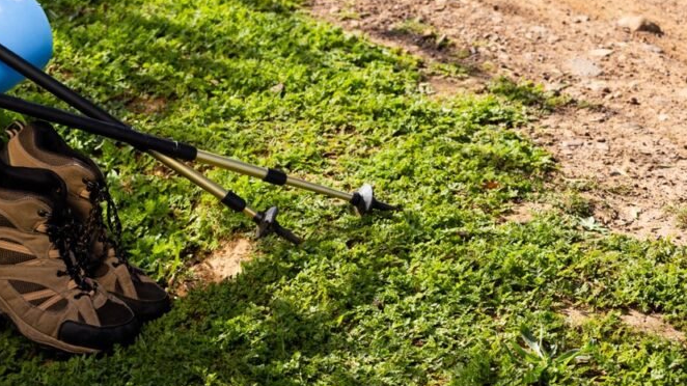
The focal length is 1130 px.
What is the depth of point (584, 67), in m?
5.594
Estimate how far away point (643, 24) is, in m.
5.934
